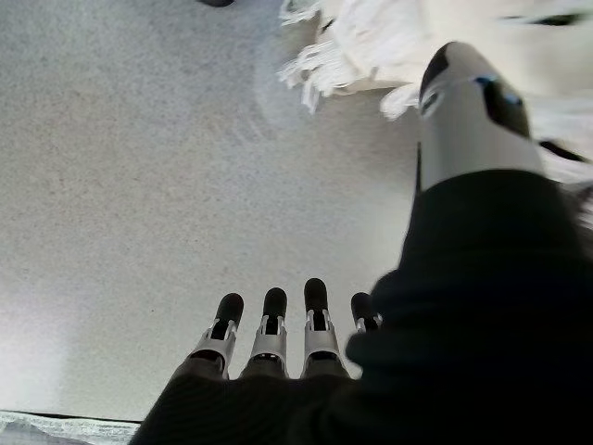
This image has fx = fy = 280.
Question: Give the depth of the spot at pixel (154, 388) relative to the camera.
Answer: It's roughly 55.9cm from the lens.

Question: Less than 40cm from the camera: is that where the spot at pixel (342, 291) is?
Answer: no

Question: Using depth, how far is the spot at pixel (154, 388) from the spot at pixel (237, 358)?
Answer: Close to 17.3cm.

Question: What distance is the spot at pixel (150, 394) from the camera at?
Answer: It's roughly 56.5cm from the lens.

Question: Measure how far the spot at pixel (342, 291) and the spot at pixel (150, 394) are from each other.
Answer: I get 43.1cm.

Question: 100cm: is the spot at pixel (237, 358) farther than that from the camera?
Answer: no

